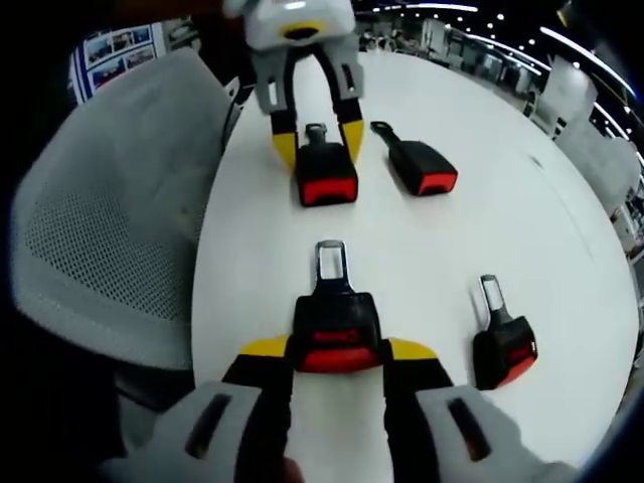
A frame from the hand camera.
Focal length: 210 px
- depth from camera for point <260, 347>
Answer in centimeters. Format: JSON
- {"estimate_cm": 8.9}
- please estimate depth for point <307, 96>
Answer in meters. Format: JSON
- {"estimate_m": 0.343}
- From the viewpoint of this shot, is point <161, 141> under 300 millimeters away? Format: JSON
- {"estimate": true}
